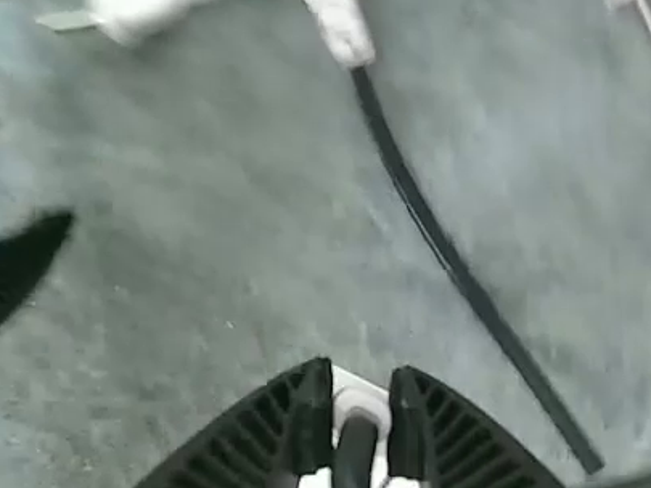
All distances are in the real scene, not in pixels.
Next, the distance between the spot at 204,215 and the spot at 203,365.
0.043 m.

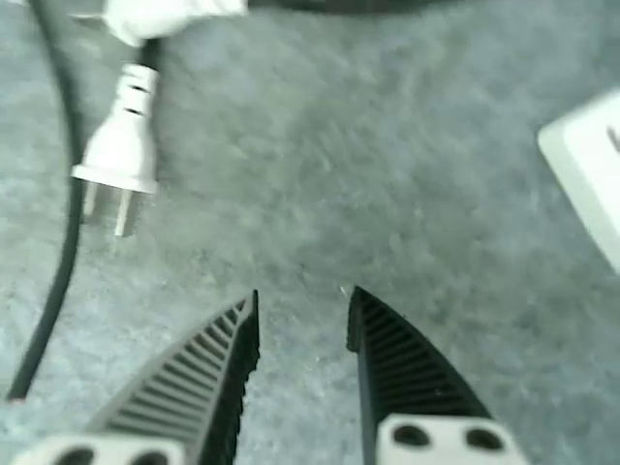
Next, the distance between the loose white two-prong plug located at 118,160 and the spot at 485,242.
0.113 m.

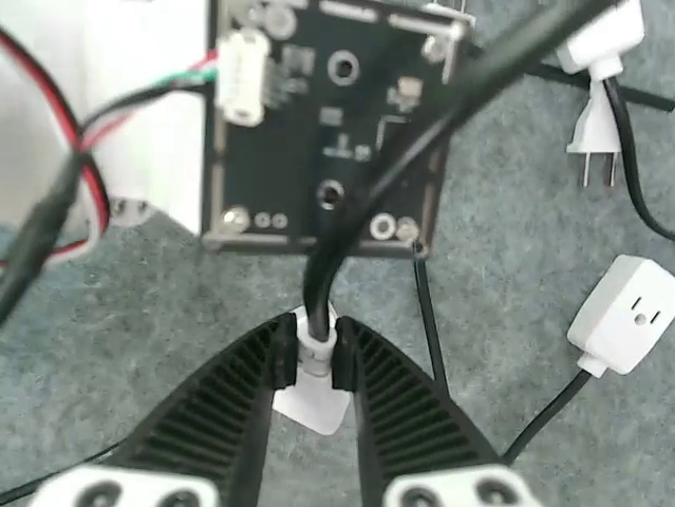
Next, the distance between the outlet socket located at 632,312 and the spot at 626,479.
0.100 m.

